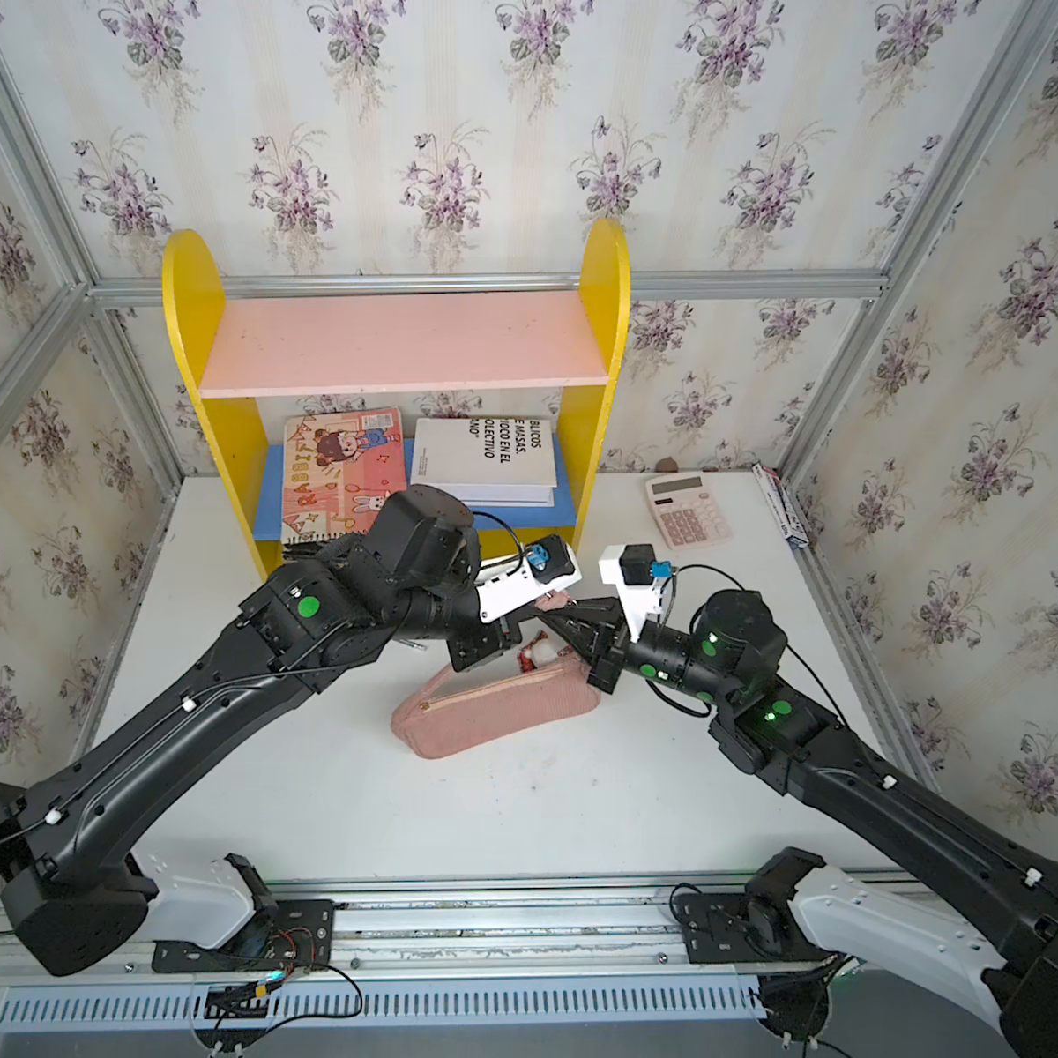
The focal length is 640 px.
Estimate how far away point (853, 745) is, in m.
0.535
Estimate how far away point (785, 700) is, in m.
0.583
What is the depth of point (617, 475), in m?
1.261
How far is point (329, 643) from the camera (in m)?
0.425
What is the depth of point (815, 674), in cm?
60.1
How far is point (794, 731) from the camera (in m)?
0.557
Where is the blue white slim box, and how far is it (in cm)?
(780, 497), 120.0 cm
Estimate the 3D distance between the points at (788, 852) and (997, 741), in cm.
32.8
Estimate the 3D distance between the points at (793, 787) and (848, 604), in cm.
68.3
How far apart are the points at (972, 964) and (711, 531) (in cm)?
72.8
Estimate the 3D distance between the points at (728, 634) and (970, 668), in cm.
56.2
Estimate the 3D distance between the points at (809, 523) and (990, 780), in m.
0.517
